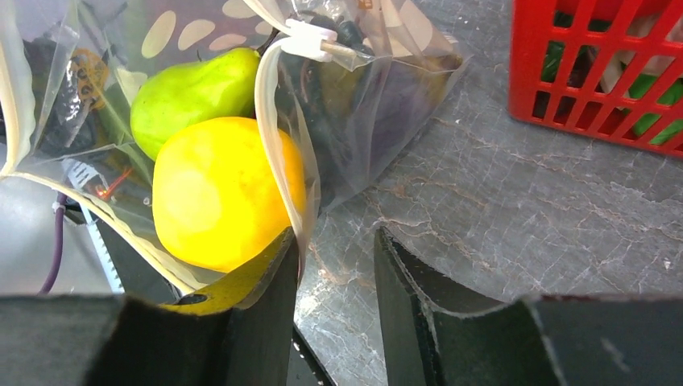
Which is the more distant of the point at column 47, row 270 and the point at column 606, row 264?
point at column 47, row 270

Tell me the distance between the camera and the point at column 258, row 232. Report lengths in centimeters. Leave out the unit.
14.4

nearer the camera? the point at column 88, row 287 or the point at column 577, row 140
point at column 577, row 140

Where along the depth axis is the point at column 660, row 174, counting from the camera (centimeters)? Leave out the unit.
23.9

